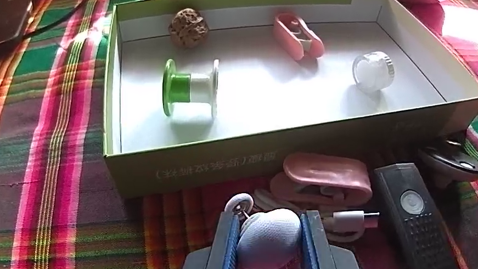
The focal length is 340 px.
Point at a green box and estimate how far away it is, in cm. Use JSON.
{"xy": [305, 105], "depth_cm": 22.0}
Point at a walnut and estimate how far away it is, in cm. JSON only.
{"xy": [186, 28], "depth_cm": 22.6}
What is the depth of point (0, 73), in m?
0.212
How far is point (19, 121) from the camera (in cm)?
18.6
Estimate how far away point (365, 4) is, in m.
0.290
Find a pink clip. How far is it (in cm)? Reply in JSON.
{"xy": [296, 38], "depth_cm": 24.1}
